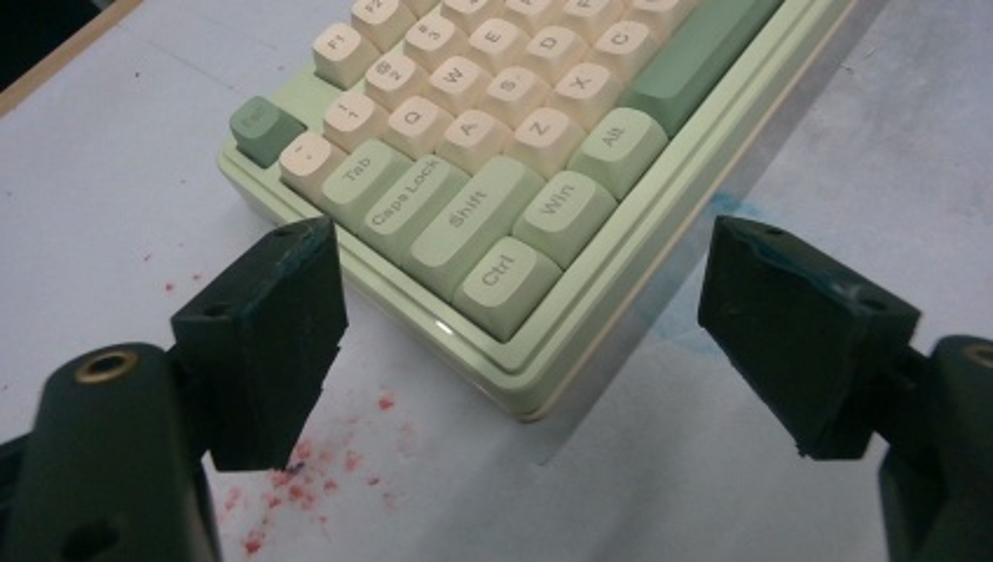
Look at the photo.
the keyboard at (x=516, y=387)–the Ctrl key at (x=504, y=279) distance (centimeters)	2.5
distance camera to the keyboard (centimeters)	11.6
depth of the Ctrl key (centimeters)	11.9
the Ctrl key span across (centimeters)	2.2
